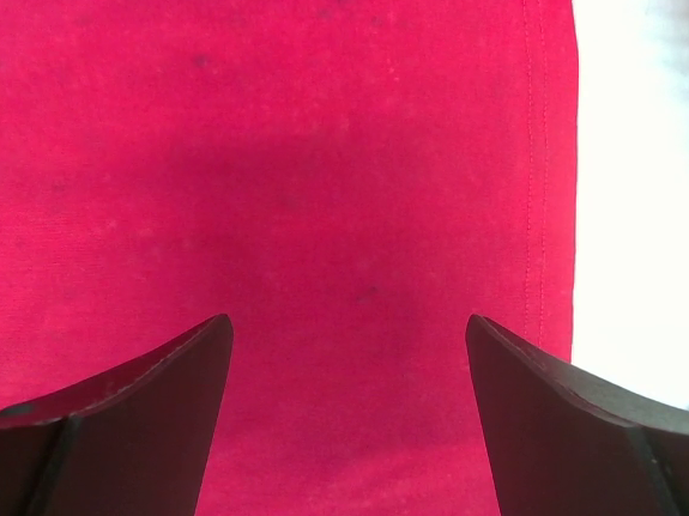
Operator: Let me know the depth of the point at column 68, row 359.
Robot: 19.6 cm
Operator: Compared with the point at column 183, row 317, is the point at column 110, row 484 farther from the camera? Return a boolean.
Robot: false
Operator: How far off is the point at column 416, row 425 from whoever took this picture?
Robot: 20.0 cm
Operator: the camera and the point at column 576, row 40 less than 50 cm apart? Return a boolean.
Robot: true
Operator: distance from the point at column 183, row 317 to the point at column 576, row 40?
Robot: 20.2 cm
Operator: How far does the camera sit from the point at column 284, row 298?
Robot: 19.7 cm
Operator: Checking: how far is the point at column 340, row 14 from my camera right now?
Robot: 19.4 cm
